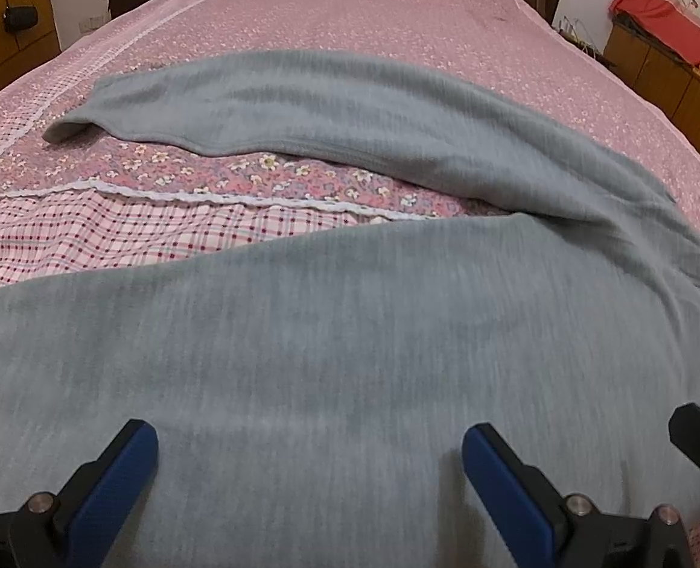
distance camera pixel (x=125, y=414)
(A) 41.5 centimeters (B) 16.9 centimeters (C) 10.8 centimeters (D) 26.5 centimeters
C
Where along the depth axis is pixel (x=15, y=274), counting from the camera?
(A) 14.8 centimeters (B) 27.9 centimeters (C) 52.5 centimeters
A
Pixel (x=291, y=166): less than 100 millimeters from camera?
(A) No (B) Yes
A
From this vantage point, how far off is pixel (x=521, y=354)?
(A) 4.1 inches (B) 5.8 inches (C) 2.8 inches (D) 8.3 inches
B
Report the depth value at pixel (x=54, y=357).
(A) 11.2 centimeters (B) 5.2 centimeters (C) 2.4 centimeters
A
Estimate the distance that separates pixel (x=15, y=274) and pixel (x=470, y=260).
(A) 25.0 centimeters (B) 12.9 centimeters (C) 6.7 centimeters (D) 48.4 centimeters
A
